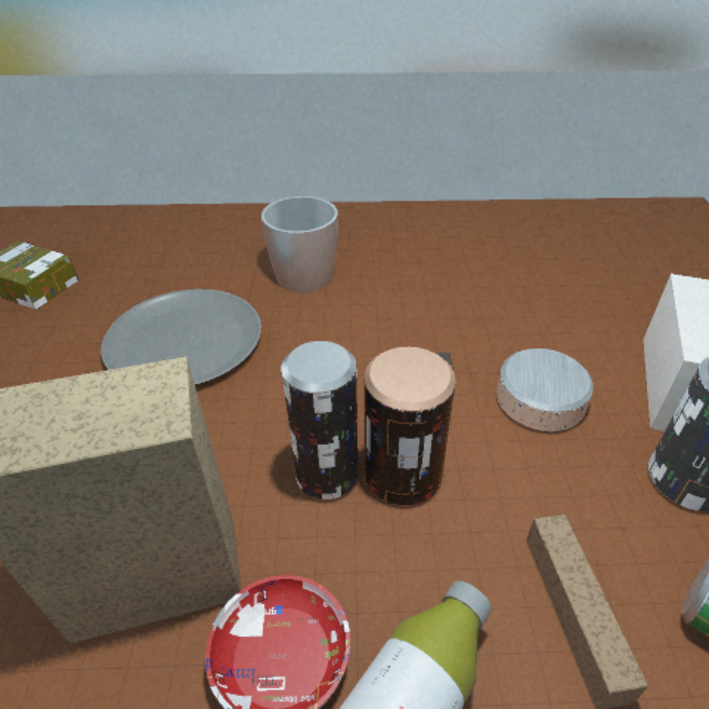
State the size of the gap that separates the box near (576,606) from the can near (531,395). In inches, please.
4.1
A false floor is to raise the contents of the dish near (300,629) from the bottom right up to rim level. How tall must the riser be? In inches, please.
0.8
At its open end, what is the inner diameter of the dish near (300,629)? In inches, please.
3.4
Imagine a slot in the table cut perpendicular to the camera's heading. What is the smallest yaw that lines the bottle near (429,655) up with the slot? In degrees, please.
52
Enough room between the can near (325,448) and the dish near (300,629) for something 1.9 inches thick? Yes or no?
Yes
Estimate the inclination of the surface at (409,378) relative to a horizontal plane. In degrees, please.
0
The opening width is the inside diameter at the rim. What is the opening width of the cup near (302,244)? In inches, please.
3.2
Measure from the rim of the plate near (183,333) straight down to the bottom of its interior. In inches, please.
0.4
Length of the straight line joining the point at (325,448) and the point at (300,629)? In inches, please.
4.9
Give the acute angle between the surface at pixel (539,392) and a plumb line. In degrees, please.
90
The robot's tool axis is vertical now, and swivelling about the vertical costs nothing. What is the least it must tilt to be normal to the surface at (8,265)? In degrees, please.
0
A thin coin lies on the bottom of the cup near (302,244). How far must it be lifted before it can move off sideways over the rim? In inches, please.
3.4
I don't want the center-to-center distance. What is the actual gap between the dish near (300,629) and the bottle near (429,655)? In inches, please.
0.4
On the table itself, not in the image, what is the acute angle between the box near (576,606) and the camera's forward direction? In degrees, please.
8
